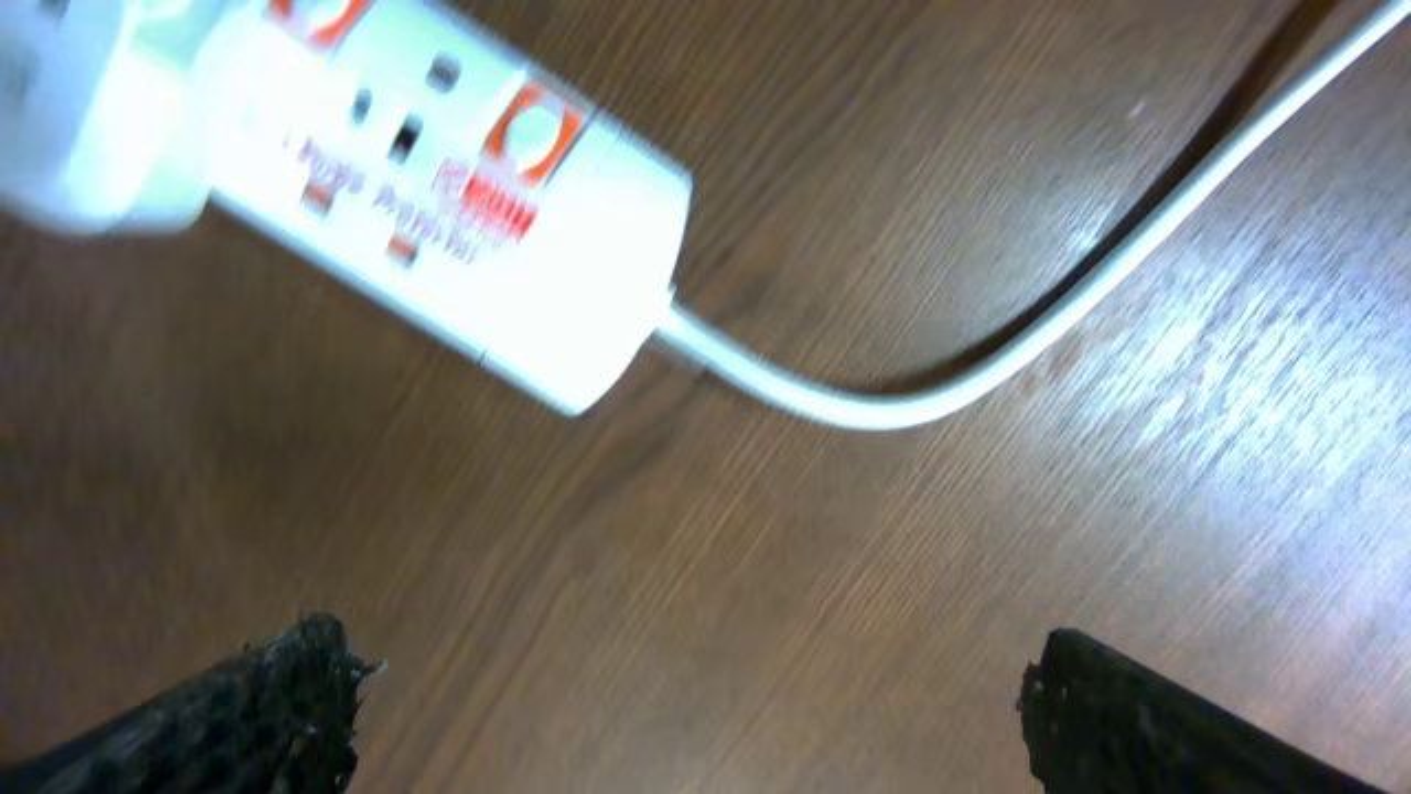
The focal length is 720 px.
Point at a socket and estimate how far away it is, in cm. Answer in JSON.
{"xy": [419, 162], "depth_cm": 17.0}
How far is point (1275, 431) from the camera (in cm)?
22.7
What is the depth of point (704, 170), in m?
0.20
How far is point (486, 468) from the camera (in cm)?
21.2
